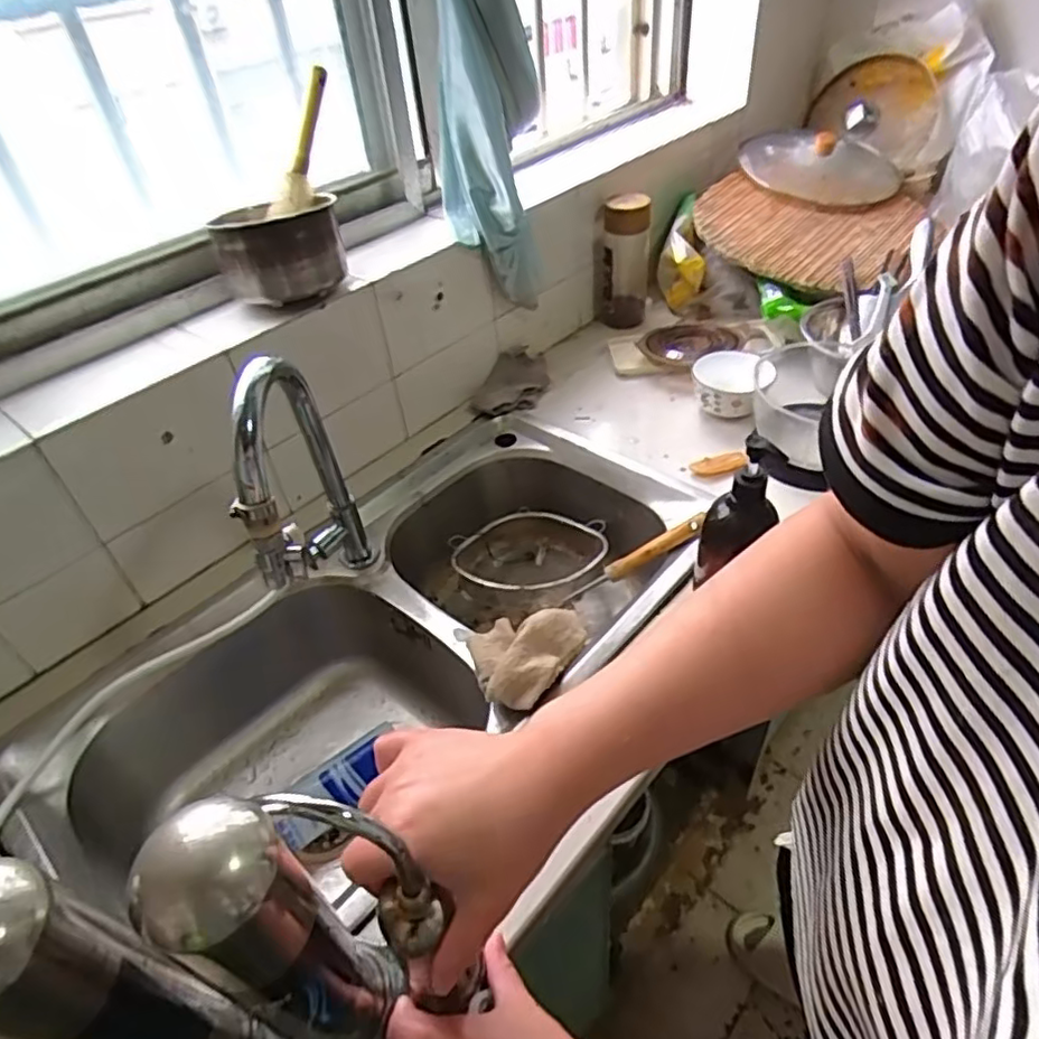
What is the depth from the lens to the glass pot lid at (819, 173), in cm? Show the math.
Edge pixels: (739, 148), (900, 187)
Physical size across the line of sight ≈ 30.2 cm
Apparent size = √((900 - 739)² + (187 - 148)²) = 166 px
Focal length ≈ 690 px
Distance from the camera = focal length × physical size / apparent size = 690 × 30.2 / 166 = 125.5 cm
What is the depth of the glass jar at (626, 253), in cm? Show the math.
Edge pixels: (626, 193), (621, 329)
Physical size across the line of sight ≈ 23.0 cm
Apparent size = √((626 - 621)² + (329 - 193)²) = 136 px
Distance from the camera = focal length × physical size / apparent size = 690 × 23.0 / 136 = 116.7 cm
